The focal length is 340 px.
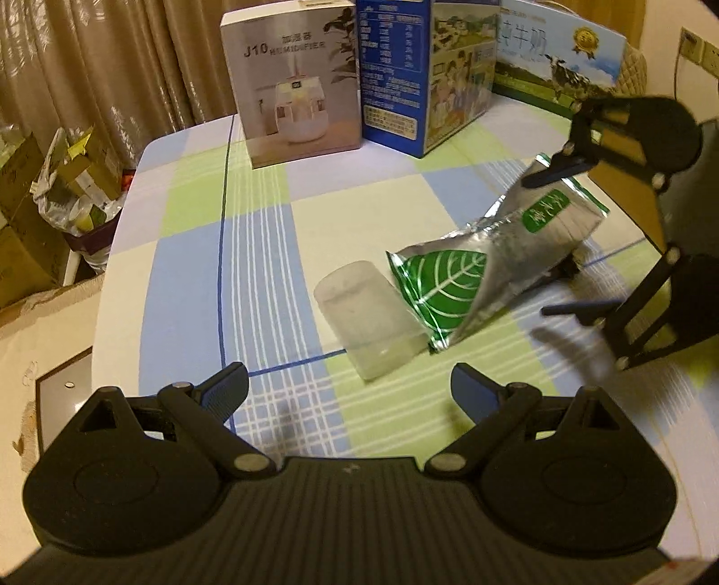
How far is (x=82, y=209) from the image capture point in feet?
2.15

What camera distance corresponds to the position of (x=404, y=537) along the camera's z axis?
0.136 feet

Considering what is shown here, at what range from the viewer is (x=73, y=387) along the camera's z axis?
0.42 metres

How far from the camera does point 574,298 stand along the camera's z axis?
24.1 cm

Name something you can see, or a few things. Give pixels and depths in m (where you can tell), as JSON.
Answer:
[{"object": "silver foil pouch", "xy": [494, 266], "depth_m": 0.214}, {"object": "tall blue milk carton box", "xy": [405, 68], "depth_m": 0.291}, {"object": "white humidifier box", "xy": [297, 81], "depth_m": 0.298}, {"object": "open cardboard box", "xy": [638, 203]}, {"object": "translucent plastic cup", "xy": [369, 324], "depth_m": 0.238}, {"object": "checked tablecloth", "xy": [193, 270], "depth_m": 0.277}]

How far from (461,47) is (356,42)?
0.410ft

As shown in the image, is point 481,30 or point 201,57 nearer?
point 481,30

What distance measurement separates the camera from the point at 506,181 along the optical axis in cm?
33.8

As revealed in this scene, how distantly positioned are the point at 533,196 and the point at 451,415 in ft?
0.56

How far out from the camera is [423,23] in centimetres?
24.1

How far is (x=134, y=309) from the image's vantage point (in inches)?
9.98

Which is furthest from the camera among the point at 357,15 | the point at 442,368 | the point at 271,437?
the point at 357,15

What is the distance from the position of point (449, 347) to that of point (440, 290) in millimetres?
41

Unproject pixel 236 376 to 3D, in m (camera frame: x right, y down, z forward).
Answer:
(-0.046, 0.036, 0.125)

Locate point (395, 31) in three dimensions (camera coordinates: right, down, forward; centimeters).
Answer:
(4.5, -25.5, 26.5)

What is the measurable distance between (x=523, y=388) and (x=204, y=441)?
90mm

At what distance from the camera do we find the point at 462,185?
0.33 m

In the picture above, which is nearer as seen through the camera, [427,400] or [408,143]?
[427,400]
